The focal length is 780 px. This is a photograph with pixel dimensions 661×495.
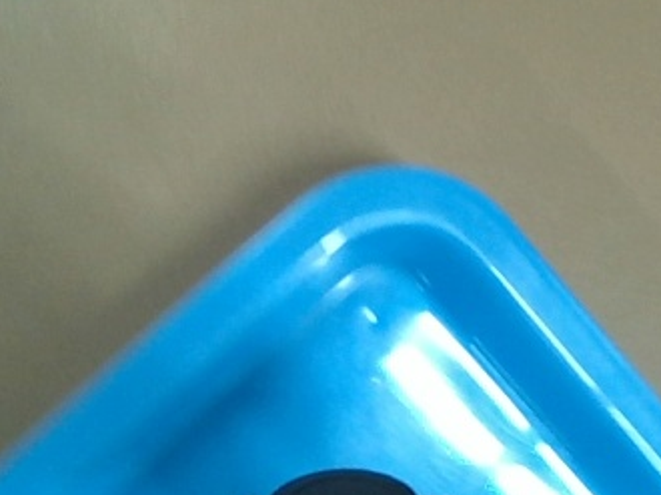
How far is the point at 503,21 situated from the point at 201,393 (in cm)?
13.3

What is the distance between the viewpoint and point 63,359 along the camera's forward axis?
20.5cm

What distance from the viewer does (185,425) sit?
20.6 centimetres

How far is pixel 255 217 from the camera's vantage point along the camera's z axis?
0.695 ft

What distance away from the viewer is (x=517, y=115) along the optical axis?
0.726 feet

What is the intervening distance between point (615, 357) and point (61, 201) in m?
0.148

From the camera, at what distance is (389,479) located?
0.496 feet

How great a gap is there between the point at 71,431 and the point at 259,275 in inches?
2.13

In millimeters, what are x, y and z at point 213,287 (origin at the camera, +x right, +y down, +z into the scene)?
(-26, 9, 179)

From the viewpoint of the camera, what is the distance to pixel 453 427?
0.706 ft

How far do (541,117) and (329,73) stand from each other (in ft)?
0.205

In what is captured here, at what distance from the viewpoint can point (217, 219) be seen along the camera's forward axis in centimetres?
21.1

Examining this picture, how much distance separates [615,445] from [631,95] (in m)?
0.102

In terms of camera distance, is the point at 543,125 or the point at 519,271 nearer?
the point at 519,271

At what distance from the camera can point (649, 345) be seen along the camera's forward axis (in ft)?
0.743

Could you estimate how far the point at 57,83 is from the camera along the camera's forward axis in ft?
0.675

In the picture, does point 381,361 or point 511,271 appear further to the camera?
point 381,361

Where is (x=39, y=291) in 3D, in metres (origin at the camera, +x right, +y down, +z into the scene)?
(-0.074, 0.012, 0.205)

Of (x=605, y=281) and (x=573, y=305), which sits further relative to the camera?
(x=605, y=281)

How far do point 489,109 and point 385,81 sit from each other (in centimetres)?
3.1

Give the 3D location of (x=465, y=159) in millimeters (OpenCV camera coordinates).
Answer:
(39, -25, 219)
